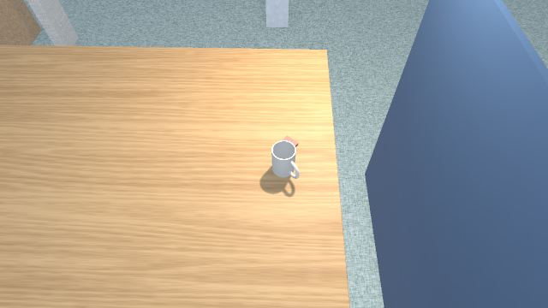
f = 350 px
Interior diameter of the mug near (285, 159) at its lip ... 6.5 cm
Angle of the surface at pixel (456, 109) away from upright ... 0°
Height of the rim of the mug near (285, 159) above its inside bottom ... 9.2 cm
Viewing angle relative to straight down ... 36°
